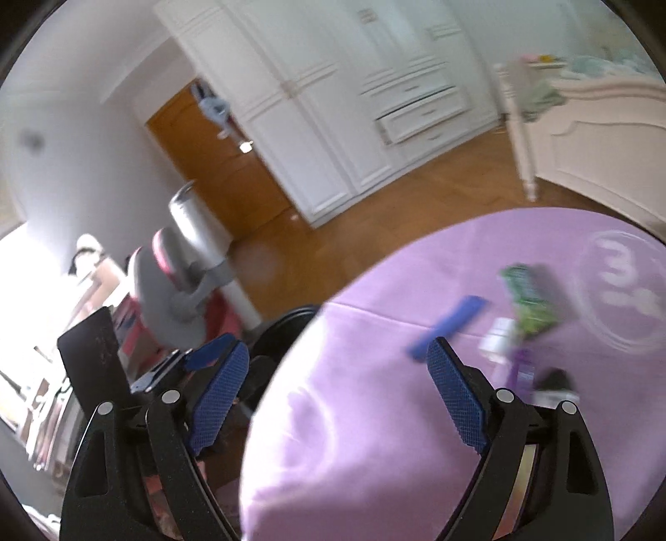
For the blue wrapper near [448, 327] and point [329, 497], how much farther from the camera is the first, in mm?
72
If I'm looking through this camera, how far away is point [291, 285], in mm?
1622
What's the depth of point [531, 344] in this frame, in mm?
176
